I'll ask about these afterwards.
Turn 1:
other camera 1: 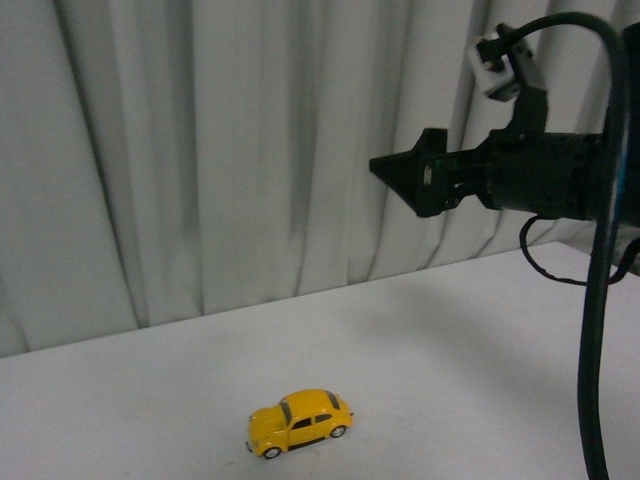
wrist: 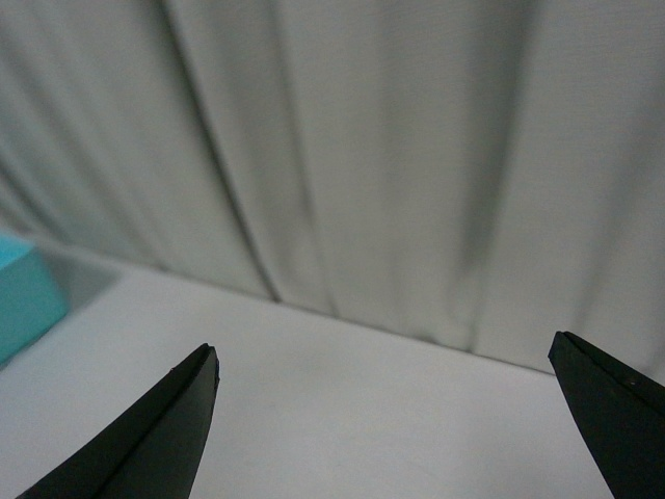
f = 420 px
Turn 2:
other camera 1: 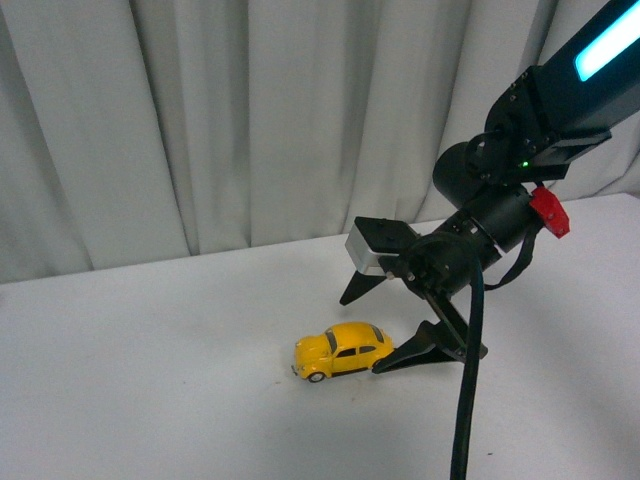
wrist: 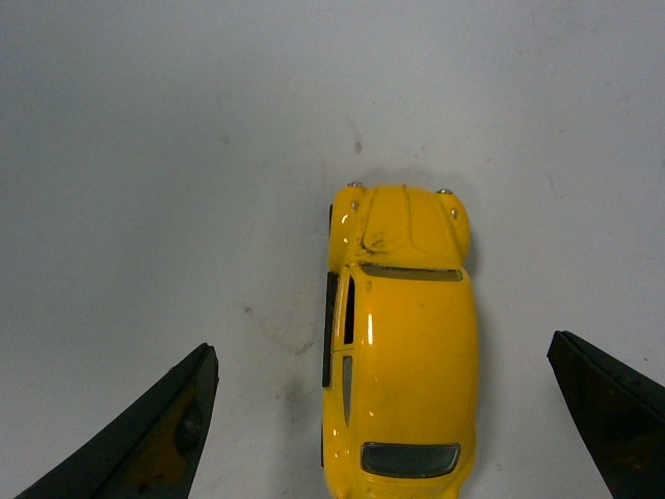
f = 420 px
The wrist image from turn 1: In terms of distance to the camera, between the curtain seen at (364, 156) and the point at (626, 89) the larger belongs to the curtain seen at (364, 156).
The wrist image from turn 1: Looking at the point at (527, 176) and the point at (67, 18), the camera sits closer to the point at (527, 176).
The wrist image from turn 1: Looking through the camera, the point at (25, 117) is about 44.0 centimetres away.
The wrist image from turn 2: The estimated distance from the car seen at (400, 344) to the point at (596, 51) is 20.1 centimetres.
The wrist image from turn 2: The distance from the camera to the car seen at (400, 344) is 10.6 centimetres.
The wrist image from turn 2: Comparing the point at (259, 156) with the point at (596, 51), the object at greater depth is the point at (596, 51).
